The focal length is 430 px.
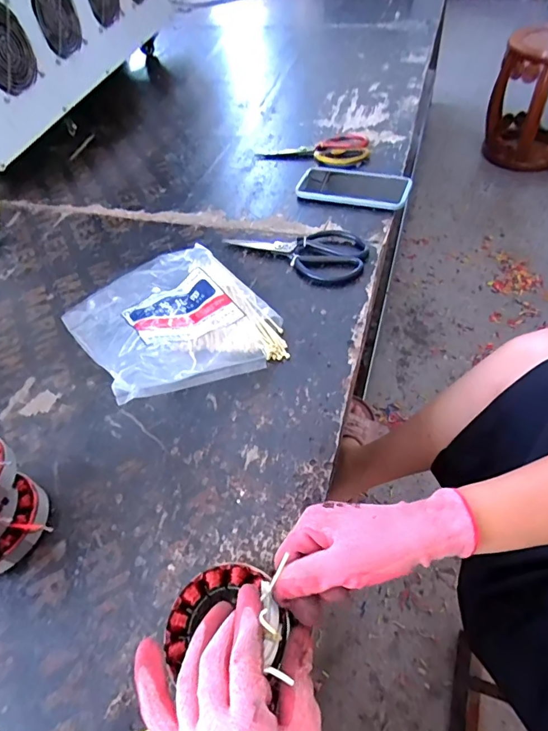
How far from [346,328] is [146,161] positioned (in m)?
0.555

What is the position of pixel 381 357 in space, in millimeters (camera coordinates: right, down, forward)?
(287, -21, 1138)

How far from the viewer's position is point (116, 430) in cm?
45.6

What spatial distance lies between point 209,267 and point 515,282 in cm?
105.5

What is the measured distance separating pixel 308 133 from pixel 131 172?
0.337m

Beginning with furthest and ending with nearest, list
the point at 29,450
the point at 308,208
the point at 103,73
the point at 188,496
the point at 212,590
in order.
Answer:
the point at 103,73 → the point at 308,208 → the point at 29,450 → the point at 188,496 → the point at 212,590

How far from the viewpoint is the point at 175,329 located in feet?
1.606

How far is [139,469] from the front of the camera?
425mm

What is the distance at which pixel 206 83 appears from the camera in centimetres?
102.9

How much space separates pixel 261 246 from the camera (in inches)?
23.74

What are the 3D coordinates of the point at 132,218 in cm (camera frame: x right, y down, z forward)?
(-22.0, -23.0, 68.9)

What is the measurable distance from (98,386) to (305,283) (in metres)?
0.278

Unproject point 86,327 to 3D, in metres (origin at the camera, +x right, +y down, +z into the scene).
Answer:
(-0.232, -0.047, 0.550)

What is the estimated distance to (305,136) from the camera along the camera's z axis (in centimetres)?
81.7

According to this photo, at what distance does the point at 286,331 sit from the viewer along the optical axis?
50.6 cm

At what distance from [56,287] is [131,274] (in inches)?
4.46

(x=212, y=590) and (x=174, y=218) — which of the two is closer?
(x=212, y=590)

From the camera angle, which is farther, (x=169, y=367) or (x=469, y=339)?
(x=469, y=339)

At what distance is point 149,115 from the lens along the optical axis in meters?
0.945

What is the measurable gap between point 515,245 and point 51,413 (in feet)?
4.545

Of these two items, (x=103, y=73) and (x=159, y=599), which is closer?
(x=159, y=599)

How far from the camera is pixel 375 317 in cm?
103.0

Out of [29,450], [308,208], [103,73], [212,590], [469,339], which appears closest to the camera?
[212,590]
